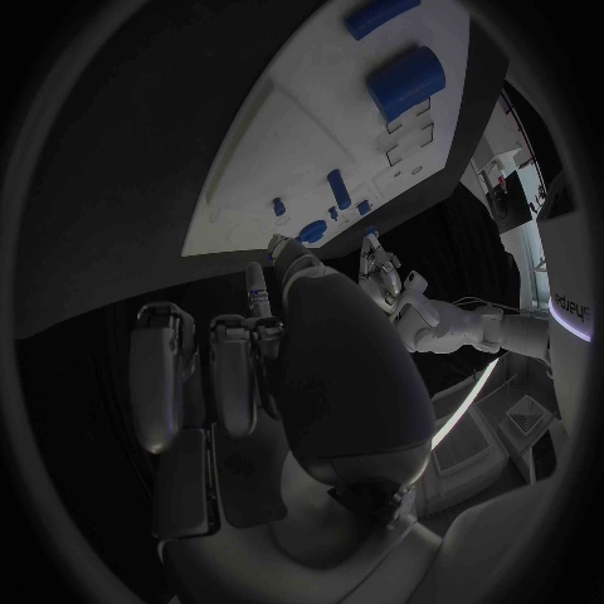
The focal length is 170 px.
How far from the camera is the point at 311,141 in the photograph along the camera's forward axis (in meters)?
0.13

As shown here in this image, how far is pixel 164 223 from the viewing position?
152mm

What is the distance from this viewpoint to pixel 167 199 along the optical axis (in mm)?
130

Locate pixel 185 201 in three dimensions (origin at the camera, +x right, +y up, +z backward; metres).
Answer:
(-0.121, 0.087, -0.147)

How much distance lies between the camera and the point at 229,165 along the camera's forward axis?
0.11 metres

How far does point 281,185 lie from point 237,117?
0.258 feet

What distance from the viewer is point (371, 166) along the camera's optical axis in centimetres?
20.8

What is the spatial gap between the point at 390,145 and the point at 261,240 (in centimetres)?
24.6

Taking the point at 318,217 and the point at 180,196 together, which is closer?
the point at 180,196

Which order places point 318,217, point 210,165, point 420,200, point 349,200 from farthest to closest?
point 420,200 > point 318,217 > point 349,200 > point 210,165

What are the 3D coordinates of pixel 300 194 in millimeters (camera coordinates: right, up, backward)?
(3, 110, -199)

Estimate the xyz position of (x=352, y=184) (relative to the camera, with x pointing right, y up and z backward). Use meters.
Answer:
(0.090, 0.152, -0.240)

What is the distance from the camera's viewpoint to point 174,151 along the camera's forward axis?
95 mm

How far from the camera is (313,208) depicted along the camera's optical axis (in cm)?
27.5

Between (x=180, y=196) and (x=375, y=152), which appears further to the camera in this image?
(x=375, y=152)

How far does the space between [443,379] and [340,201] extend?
141.0 centimetres

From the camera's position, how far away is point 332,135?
0.451ft

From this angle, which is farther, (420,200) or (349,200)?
(420,200)

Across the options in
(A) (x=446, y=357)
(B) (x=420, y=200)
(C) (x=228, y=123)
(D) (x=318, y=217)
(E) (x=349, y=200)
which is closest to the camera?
(C) (x=228, y=123)

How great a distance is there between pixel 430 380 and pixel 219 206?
1463 mm

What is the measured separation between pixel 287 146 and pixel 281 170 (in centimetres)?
2.5

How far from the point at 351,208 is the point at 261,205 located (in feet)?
0.68

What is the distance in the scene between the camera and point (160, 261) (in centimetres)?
20.4
